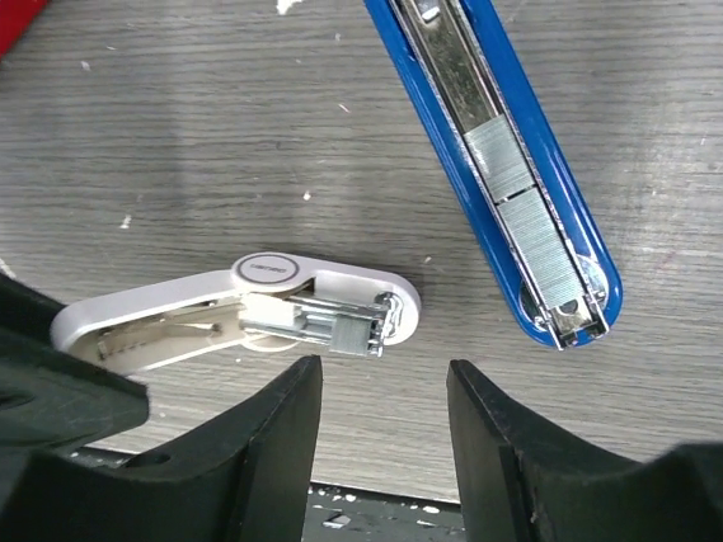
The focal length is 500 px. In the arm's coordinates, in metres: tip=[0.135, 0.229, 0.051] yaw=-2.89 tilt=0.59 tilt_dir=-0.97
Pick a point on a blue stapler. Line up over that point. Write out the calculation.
Blue stapler: at (450, 50)
Spot straight below the gripper: (407, 328)
Gap right in the image ≈ 0.014 m
Gap up in the image ≈ 0.088 m
Image right, in the arm's axes = (cos(yaw), sin(yaw)) = (cos(-2.89), sin(-2.89)) = (-0.969, -0.249)
Image up, in the arm's axes = (-sin(yaw), cos(yaw)) = (0.249, -0.969)
Move = gap right × image right + gap up × image up = 0.014 × (-0.969, -0.249) + 0.088 × (0.249, -0.969) = (0.008, -0.089) m
Target = tip + move = (0.135, 0.229) + (0.008, -0.089) = (0.143, 0.140) m
Distance to move = √(0.008² + (-0.089)²) = 0.089 m
Lined up already (within 0.02 m)? 0.089 ≥ 0.02, so no
